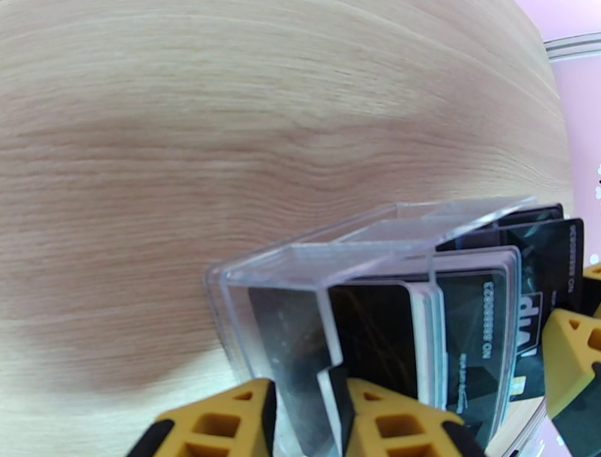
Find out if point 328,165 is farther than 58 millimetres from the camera Yep.
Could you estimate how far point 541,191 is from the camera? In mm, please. 265 millimetres.
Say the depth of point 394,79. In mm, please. 144 millimetres.
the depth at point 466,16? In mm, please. 191 millimetres.
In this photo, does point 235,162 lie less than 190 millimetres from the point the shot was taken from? Yep.
